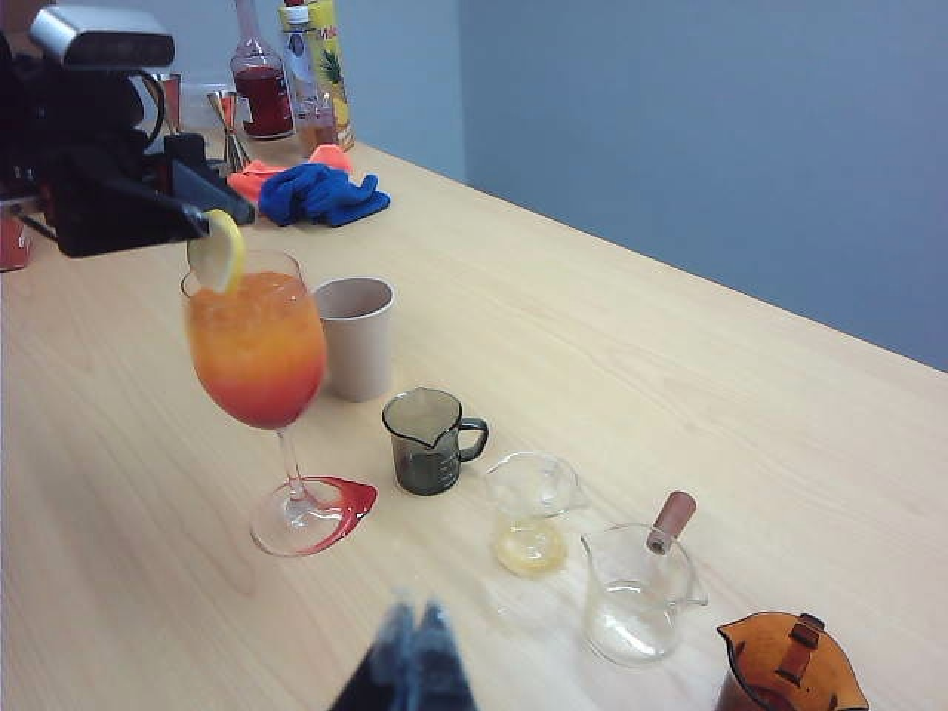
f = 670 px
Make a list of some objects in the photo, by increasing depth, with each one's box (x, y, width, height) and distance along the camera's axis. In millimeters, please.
amber glass pitcher: [715, 612, 154, 99], 367 mm
wine glass: [181, 250, 186, 305], 380 mm
clear glass pitcher: [581, 524, 127, 143], 447 mm
clear glass pitcher: [484, 452, 103, 126], 493 mm
white cup: [314, 277, 80, 124], 613 mm
blue cloth: [259, 163, 131, 64], 901 mm
yellow juice carton: [305, 0, 49, 150], 1116 mm
clear glass bottle: [278, 4, 58, 152], 1162 mm
clear glass bottle: [230, 0, 63, 139], 1180 mm

